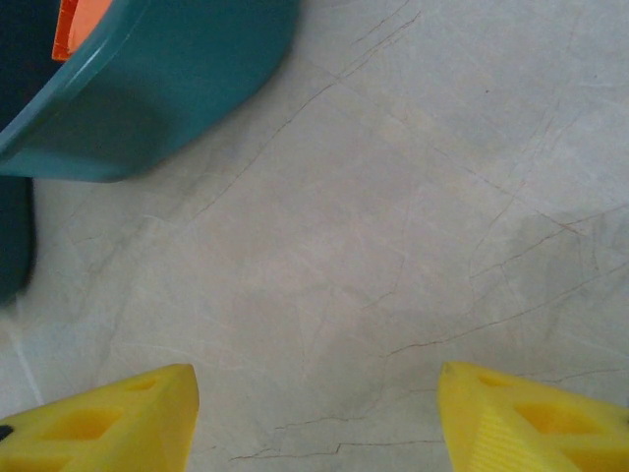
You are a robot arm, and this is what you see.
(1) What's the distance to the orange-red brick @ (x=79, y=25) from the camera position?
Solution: 15.5 cm
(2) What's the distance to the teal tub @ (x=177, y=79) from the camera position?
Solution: 11.6 cm
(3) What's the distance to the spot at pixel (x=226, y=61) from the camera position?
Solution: 12.1 cm
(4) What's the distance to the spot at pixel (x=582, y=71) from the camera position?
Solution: 9.5 cm
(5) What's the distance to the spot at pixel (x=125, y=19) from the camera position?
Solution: 8.8 cm
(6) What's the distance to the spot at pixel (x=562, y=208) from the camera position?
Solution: 9.6 cm
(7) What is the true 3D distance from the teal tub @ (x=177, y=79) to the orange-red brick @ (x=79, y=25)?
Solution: 7.7 cm
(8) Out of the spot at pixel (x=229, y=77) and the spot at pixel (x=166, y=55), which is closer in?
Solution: the spot at pixel (x=166, y=55)
